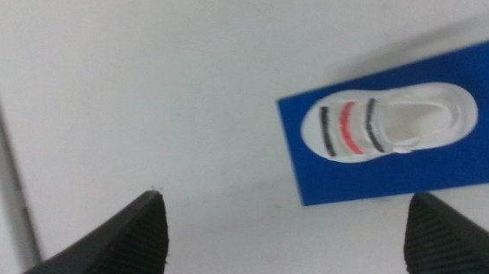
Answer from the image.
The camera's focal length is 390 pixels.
the shoe seen at 363,125 distance along gripper axis = 19.6cm
